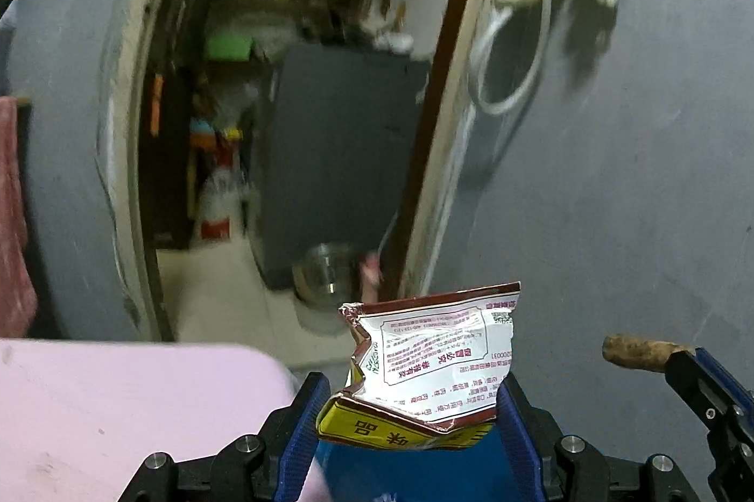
Question: Exceeds 3 centimetres in width: the snack wrapper? (Y/N)
Answer: Y

